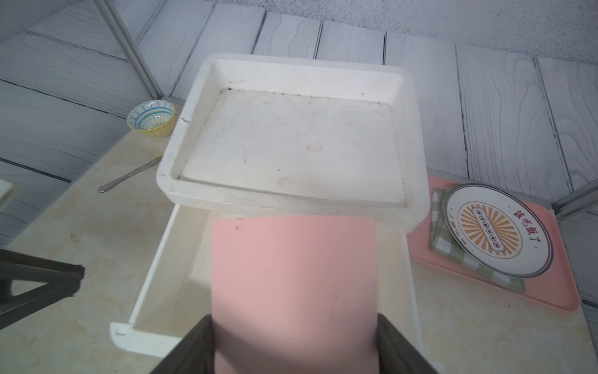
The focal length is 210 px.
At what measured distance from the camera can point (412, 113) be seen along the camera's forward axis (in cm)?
22.3

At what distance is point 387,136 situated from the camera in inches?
9.18

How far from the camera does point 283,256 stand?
0.255 ft

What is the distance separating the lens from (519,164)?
18.07 inches

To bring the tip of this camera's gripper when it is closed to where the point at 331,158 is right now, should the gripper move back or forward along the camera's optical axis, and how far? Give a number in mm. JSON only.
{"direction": "forward", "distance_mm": 125}

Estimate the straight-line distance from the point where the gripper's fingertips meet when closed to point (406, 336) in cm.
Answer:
13.8

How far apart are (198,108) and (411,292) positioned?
274mm

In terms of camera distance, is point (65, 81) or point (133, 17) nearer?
point (65, 81)

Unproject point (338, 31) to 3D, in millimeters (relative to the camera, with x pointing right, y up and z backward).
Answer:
(109, 386, -528)

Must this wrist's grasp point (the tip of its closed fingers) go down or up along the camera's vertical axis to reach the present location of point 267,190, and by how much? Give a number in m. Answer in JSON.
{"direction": "up", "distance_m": 0.055}

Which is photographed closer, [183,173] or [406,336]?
[406,336]

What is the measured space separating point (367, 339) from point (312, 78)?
24.9cm

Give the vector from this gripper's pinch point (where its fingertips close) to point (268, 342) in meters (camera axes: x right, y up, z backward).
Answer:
(-0.010, 0.001, 0.019)

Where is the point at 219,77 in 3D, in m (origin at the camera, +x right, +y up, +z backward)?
(-0.094, 0.138, -0.262)

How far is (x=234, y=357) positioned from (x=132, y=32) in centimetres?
91.3

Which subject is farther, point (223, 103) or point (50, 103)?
point (50, 103)

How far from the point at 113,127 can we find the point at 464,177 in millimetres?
940

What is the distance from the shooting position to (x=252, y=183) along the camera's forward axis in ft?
0.681

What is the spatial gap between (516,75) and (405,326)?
61.9 cm

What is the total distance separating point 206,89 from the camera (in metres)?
0.246

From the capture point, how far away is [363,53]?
0.503m

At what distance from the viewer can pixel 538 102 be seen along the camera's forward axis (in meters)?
0.468

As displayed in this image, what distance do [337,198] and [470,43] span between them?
569mm

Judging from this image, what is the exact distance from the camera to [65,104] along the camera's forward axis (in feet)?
1.682

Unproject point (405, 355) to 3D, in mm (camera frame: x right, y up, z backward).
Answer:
(36, -48, -68)

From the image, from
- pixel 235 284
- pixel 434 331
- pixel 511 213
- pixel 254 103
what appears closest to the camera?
pixel 235 284

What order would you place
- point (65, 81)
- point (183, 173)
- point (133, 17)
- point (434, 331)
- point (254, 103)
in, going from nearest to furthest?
point (183, 173) → point (254, 103) → point (434, 331) → point (65, 81) → point (133, 17)
